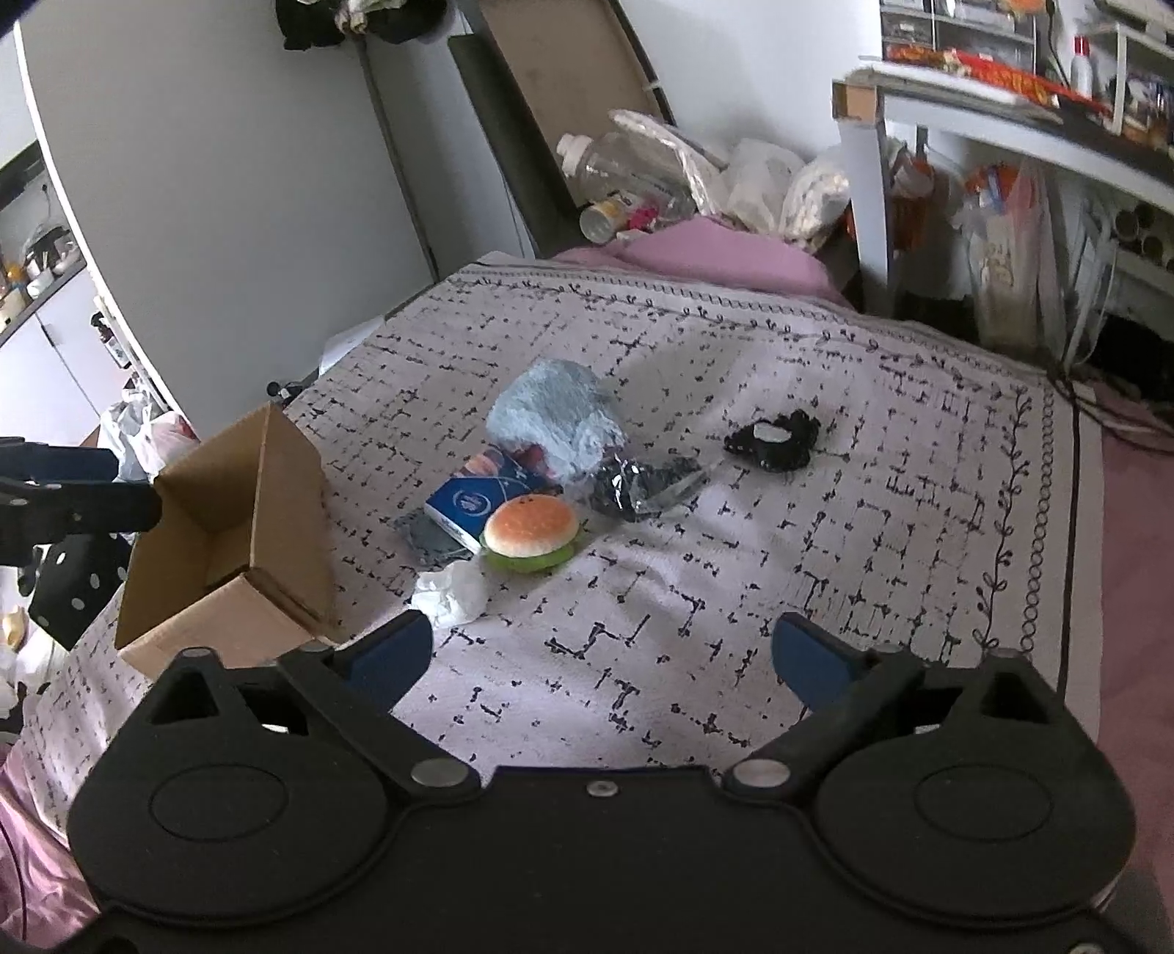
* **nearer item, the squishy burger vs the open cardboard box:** the squishy burger
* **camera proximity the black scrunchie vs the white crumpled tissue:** the white crumpled tissue
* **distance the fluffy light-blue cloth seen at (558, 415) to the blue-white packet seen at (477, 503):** 3 inches
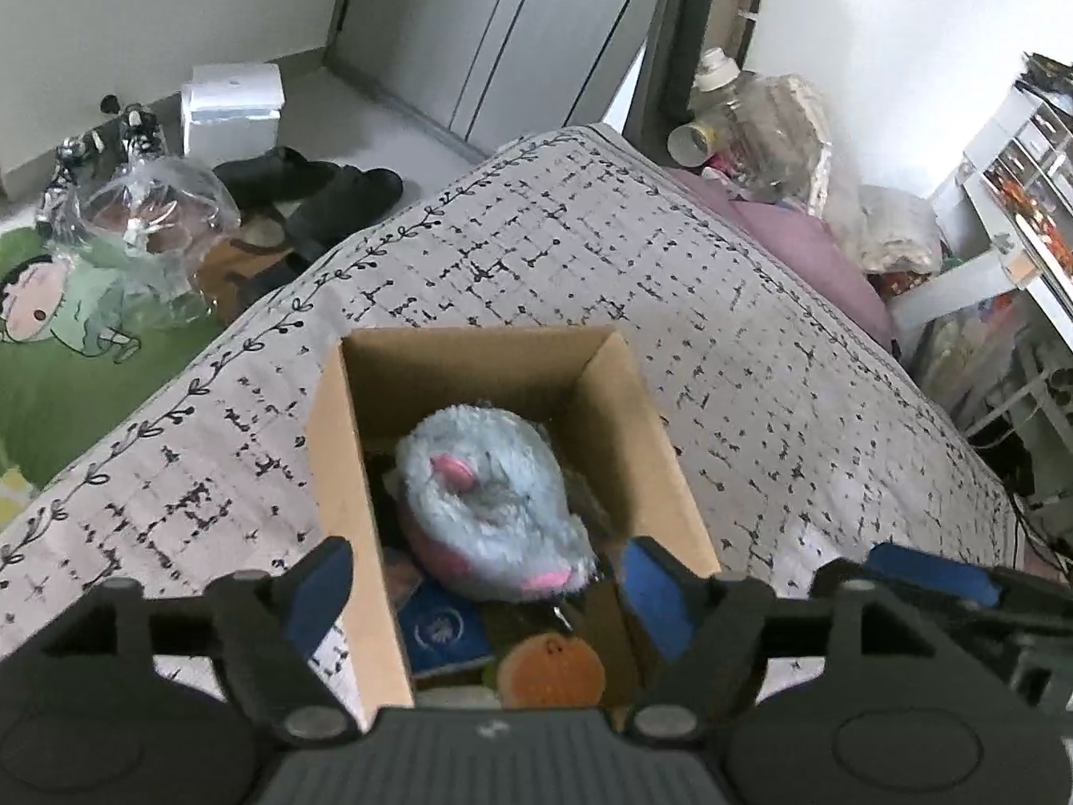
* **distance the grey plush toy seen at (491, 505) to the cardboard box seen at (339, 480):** 3 inches
